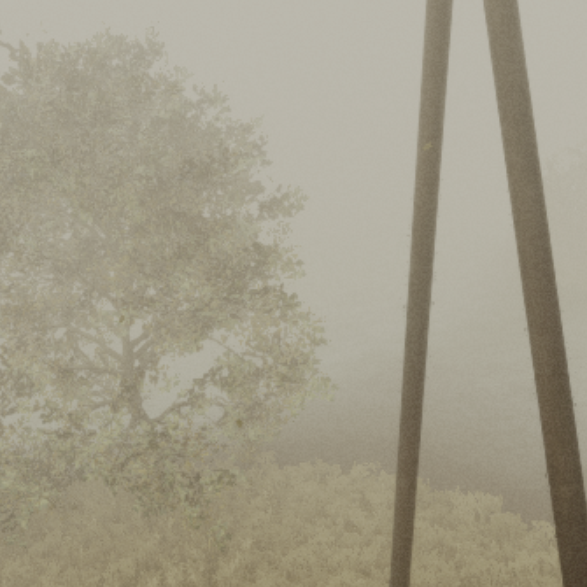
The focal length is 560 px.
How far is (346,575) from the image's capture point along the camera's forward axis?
34.8 ft

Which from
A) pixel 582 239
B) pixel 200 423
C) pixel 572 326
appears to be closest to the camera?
pixel 200 423

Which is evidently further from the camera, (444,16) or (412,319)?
(412,319)

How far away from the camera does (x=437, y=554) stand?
11699 mm

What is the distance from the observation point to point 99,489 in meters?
15.3

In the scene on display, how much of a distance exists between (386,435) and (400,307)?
13579 millimetres

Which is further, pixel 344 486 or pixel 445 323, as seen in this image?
pixel 445 323

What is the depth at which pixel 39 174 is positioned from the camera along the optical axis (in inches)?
372

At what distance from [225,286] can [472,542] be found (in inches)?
272

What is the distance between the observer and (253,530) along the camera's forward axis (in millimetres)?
12917

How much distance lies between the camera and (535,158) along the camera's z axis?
14.8 feet

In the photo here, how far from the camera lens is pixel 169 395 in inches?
874

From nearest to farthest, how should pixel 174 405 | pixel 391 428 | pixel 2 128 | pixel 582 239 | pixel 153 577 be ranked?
pixel 2 128 < pixel 153 577 < pixel 174 405 < pixel 391 428 < pixel 582 239

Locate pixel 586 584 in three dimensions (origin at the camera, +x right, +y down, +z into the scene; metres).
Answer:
(2.43, 2.45, 5.10)

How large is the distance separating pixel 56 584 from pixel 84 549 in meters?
1.25

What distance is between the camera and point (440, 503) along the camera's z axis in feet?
43.4

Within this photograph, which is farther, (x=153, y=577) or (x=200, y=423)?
(x=200, y=423)

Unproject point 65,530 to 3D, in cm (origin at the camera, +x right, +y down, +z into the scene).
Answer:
(-578, 594, 1376)

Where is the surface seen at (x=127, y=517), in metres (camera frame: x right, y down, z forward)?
(-4.18, 5.54, 13.69)

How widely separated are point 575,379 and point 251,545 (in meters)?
12.2

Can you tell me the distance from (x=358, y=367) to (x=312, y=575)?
11.4m

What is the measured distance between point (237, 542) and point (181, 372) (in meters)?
13.4
